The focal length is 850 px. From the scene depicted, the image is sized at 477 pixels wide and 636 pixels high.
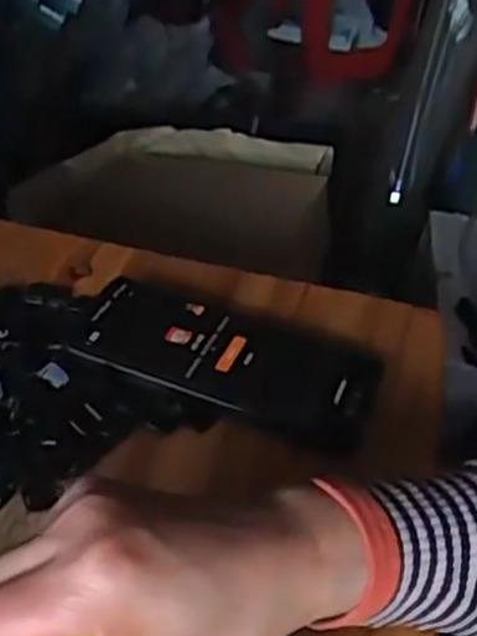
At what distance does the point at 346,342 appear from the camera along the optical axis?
1.600 ft

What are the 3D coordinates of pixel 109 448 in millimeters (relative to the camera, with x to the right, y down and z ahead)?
(-62, 63, 402)

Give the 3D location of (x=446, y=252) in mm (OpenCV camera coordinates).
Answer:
(288, -87, 1216)

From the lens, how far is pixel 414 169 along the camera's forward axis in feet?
4.31

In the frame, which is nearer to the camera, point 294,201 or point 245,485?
point 245,485

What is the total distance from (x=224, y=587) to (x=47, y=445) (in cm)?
17.2

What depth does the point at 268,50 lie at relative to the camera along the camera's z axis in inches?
95.86

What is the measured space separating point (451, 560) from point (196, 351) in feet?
0.66

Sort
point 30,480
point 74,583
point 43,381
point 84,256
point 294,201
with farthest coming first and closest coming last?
point 294,201 → point 84,256 → point 43,381 → point 30,480 → point 74,583

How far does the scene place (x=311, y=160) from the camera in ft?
3.98

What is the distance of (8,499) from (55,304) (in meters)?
0.15

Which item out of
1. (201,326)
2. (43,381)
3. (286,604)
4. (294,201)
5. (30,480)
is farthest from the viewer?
(294,201)

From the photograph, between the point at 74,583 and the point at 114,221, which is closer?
the point at 74,583

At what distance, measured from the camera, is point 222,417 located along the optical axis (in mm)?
425

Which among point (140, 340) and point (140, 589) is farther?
point (140, 340)

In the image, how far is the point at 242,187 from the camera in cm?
103.1

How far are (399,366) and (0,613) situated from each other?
0.986 ft

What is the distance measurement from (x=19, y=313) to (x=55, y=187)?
657 mm

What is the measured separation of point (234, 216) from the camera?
106.4cm

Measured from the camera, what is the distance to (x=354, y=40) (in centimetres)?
256.1

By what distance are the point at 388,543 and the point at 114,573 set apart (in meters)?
0.10

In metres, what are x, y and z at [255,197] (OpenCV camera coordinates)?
(0.020, -0.138, 1.040)

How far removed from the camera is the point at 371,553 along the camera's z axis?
27.7cm
